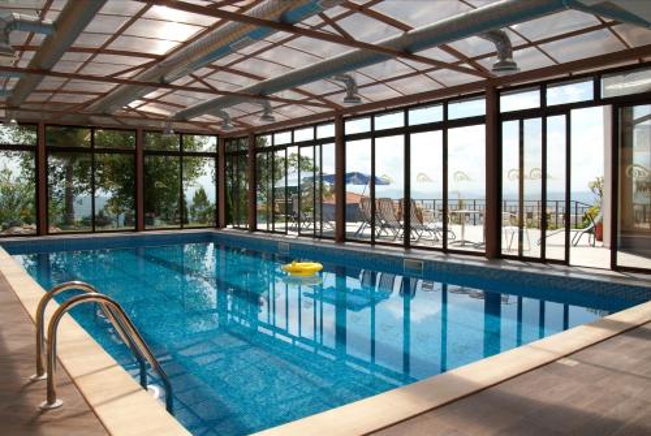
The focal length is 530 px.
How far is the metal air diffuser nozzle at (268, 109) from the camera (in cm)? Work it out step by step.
Opposite edges: (267, 100), (267, 122)
Real size: about 38.1 cm
Apparent size = 122 - 100 = 22 px
Depth = focal length * real size / apparent size = 530 * 38.1 / 22 = 917.9 cm
